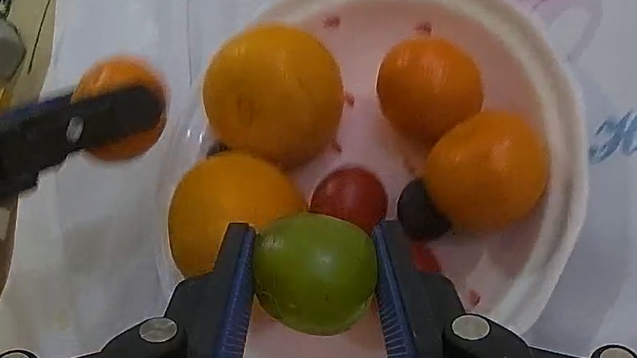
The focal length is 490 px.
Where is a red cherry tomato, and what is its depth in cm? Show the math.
Location: (349, 194)
Endpoints: (319, 183), (387, 208)
Apparent span = sqrt((387 - 319)**2 + (208 - 183)**2) = 72 px
Actual span ~ 2.9 cm
Depth = focal length * actual span / apparent span = 490 * 2.9 / 72 = 19.7 cm
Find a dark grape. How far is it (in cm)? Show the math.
Location: (417, 211)
Endpoints: (402, 190), (435, 240)
Apparent span = sqrt((435 - 402)**2 + (240 - 190)**2) = 60 px
Actual span ~ 2.3 cm
Depth = focal length * actual span / apparent span = 490 * 2.3 / 60 = 18.8 cm
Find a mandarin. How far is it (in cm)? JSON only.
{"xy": [113, 72], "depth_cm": 17.1}
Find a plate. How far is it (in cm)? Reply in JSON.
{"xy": [561, 92], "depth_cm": 16.0}
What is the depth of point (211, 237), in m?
0.176
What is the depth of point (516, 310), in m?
0.140
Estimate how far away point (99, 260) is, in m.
0.252
